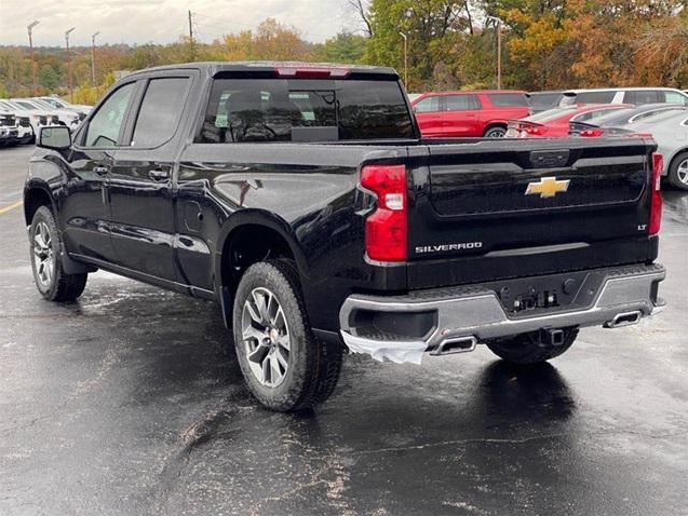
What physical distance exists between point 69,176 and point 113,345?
4.87 ft

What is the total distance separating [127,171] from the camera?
249 inches

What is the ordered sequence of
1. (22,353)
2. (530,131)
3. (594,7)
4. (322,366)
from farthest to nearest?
(594,7)
(530,131)
(22,353)
(322,366)

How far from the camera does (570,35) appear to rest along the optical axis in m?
59.3

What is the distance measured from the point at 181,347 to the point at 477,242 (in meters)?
2.88

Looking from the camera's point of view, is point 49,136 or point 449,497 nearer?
point 449,497

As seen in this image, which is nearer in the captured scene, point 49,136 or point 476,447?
point 476,447

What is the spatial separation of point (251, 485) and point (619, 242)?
90.6 inches

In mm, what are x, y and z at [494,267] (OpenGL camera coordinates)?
(723, -44, -4484)

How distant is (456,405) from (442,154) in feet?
5.35

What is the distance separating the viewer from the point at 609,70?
5655cm

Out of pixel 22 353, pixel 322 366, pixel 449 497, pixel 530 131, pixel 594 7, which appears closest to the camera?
pixel 449 497

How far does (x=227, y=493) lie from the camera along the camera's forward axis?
4043 millimetres

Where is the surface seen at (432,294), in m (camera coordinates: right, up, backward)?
(0.41, -0.17, -4.30)

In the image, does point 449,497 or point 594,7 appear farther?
point 594,7

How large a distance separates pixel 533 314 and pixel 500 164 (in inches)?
29.9

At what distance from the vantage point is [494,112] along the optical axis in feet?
90.9

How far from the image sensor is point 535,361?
6.02 meters

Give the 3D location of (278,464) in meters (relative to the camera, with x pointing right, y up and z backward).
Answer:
(-0.31, -0.97, -4.37)

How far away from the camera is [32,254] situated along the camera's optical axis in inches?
323

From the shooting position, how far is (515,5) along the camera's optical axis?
75.4 meters

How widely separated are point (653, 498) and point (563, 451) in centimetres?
61

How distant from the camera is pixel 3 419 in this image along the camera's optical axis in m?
5.08
